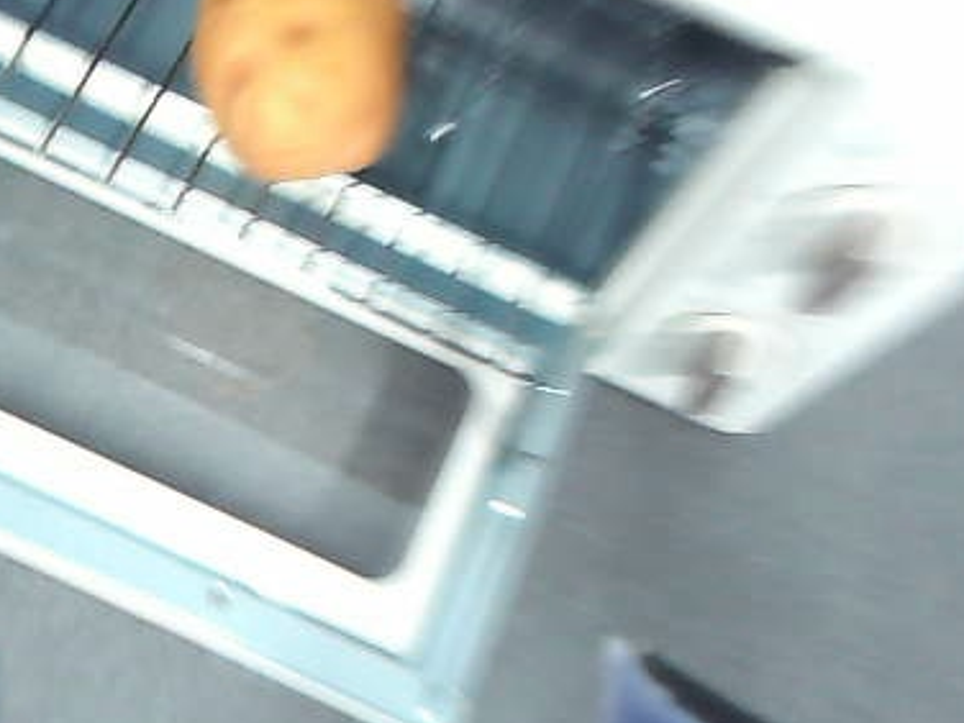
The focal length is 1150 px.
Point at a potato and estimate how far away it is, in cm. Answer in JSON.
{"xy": [303, 29], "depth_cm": 32.3}
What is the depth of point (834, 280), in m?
0.34
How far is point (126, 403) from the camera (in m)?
0.43
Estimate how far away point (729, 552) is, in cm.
44.5
